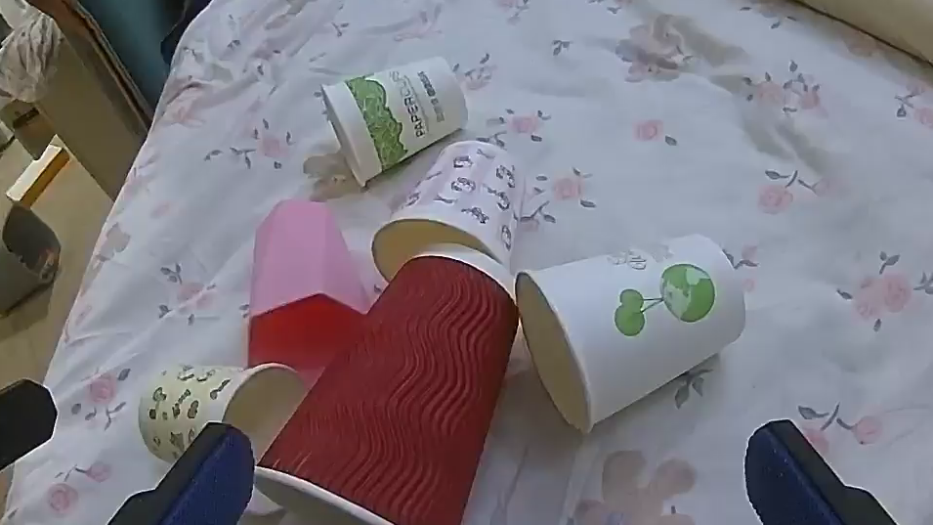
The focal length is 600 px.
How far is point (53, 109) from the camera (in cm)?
77.6
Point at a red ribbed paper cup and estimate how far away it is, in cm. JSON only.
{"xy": [378, 451], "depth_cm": 19.9}
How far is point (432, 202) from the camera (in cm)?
27.8
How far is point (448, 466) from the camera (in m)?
0.209
